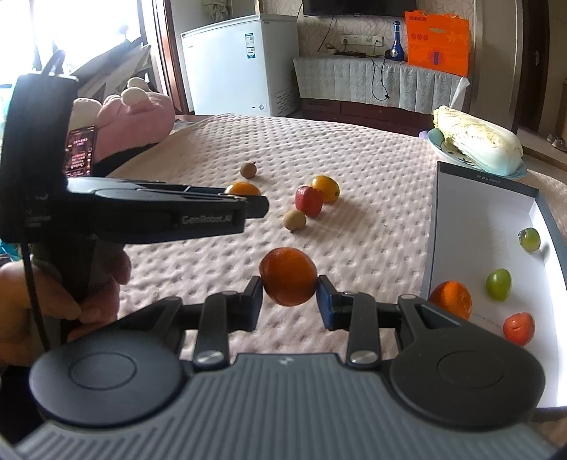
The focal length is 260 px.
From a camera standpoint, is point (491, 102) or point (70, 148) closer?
point (70, 148)

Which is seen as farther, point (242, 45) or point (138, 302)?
point (242, 45)

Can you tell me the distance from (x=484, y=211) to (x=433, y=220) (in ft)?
0.380

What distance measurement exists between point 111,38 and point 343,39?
171.2cm

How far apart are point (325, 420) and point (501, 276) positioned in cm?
23.0

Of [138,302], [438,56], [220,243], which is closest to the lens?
[138,302]

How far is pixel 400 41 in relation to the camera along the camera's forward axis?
4.816 feet

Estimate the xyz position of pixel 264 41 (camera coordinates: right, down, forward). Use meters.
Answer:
(-0.161, -1.194, 1.496)

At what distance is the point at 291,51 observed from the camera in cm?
180.8

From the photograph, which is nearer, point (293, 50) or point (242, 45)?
point (242, 45)

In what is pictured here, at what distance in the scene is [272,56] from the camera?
1.623 m

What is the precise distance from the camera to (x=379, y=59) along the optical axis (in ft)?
4.997

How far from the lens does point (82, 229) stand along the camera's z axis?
0.095 meters

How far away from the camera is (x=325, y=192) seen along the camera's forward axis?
312 millimetres

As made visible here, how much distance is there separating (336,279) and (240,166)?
27.0cm

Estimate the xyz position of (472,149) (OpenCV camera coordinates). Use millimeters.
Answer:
(310, -114, 353)

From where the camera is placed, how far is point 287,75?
73.17 inches

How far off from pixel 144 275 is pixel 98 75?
119.4cm

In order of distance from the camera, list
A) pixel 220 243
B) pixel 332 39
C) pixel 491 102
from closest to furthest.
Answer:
pixel 220 243
pixel 491 102
pixel 332 39

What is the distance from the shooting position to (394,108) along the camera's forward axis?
154.0 cm

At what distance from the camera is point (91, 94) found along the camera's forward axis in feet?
2.740

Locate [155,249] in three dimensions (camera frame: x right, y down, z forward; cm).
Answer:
(-15.6, 3.8, 28.1)

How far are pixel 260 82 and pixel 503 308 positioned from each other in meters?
1.895
